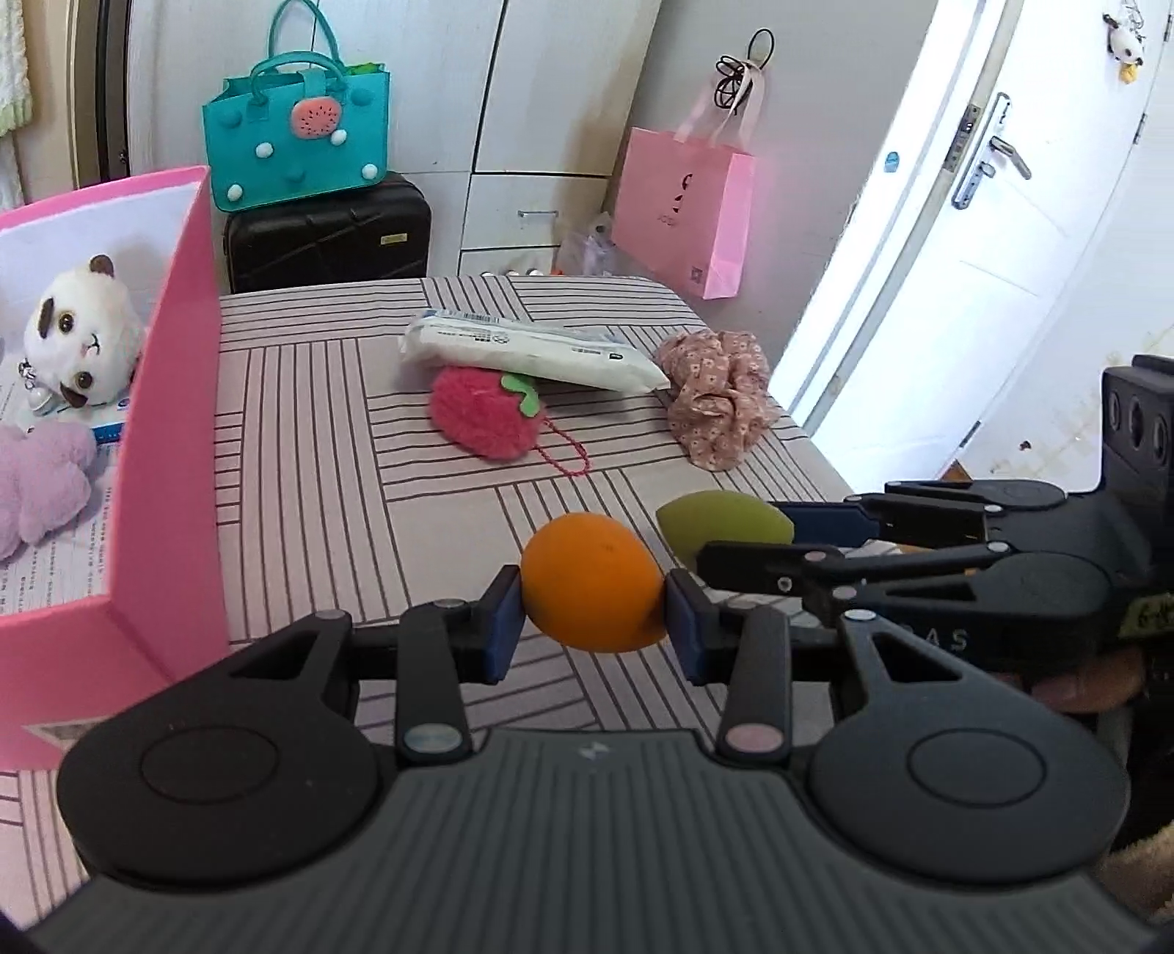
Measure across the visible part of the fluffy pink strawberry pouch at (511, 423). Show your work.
Physical span ≈ 4.2 cm
Edges: (504, 460), (522, 375)
Apparent span = √((522 − 504)² + (460 − 375)²) = 87 px
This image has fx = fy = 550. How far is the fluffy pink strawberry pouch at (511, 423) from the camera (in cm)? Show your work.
Depth = focal length × physical span ÷ apparent span = 550 × 4.2 ÷ 87 = 26.6 cm
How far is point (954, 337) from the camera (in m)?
0.91
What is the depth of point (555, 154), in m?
1.03
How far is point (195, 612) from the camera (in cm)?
13.6
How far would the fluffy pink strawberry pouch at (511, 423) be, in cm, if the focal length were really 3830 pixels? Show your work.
Depth = focal length × physical span ÷ apparent span = 3830 × 4.2 ÷ 87 = 184.9 cm
